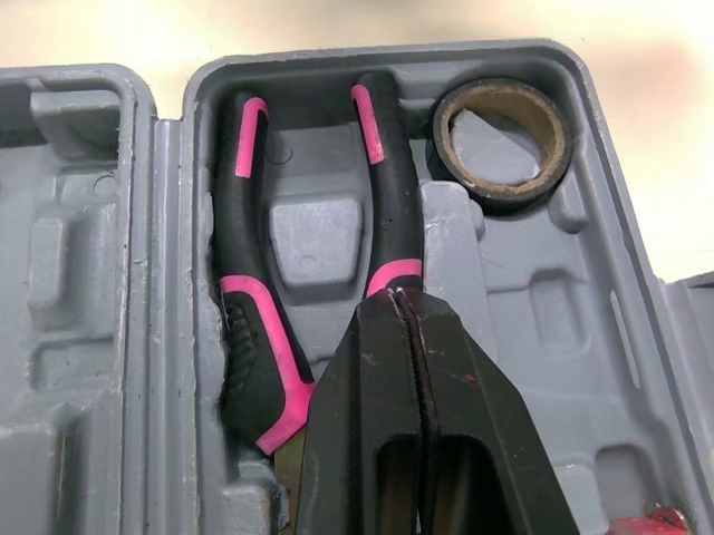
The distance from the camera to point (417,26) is 5.9 in.
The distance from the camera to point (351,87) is 5.1 in.
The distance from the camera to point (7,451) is 3.9 in.
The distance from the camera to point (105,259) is 4.6 in.
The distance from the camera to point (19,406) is 4.3 in.
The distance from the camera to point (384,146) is 4.7 in.
